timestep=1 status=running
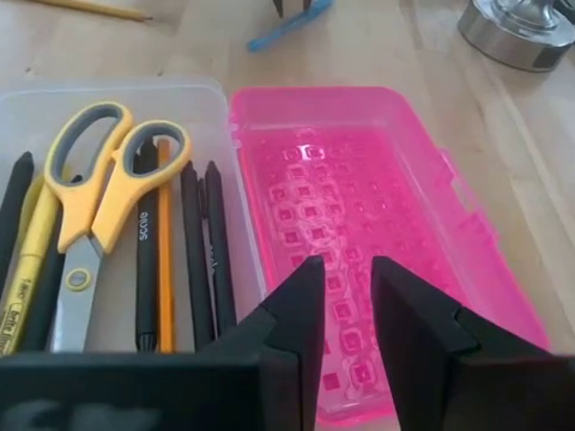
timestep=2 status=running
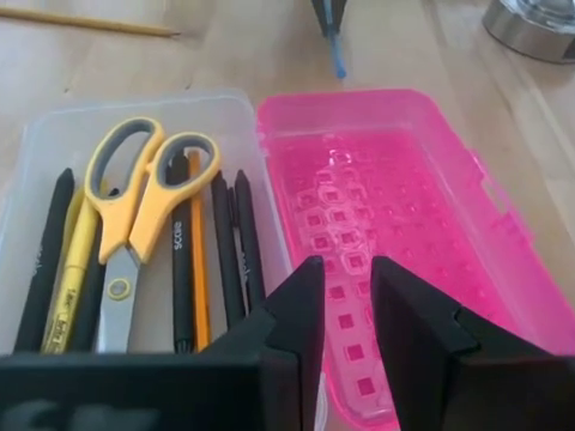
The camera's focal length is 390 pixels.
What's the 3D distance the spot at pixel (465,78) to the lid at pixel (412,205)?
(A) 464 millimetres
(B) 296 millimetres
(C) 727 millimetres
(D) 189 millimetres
(D) 189 millimetres
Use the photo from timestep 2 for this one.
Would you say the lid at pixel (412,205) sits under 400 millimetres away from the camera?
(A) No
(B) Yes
(B) Yes
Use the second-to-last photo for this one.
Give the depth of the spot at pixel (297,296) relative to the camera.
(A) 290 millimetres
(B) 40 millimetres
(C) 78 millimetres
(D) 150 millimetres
(C) 78 millimetres
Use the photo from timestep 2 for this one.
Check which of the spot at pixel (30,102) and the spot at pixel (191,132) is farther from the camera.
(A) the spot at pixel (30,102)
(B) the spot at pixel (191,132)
(A) the spot at pixel (30,102)
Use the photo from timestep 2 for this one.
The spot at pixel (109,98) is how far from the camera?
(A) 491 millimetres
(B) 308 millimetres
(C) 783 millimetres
(B) 308 millimetres
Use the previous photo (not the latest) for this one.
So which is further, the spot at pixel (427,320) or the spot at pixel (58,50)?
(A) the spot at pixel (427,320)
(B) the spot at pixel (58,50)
(B) the spot at pixel (58,50)
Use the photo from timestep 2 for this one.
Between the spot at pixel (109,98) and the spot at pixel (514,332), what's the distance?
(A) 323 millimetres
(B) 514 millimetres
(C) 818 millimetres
(A) 323 millimetres
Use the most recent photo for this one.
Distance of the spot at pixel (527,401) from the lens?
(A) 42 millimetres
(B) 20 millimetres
(A) 42 millimetres
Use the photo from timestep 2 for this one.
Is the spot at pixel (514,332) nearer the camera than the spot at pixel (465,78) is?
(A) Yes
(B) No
(A) Yes
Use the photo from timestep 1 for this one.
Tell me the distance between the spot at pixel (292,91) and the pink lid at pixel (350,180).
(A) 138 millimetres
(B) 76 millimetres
(B) 76 millimetres
